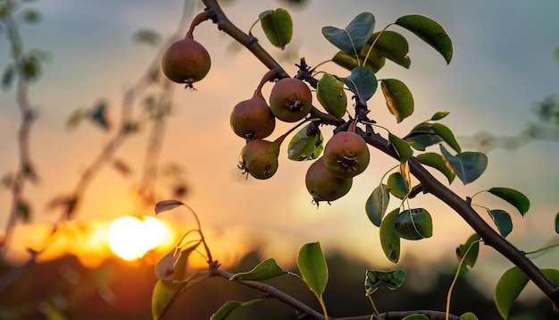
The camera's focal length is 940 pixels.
[request] Does the unripe pear at x=346, y=155 fit in 2 inches of space side to side?
[reply] Yes.
[request] Measure the width of the pear stem at x=287, y=132 from the image.
[reply] 0.1 inches.
[request] Need to know how long the pear stem at x=287, y=132 is before moving on.
[reply] 1.1 inches.
[request] distance camera the pear stem at x=287, y=132
[reply] 26.2 inches.
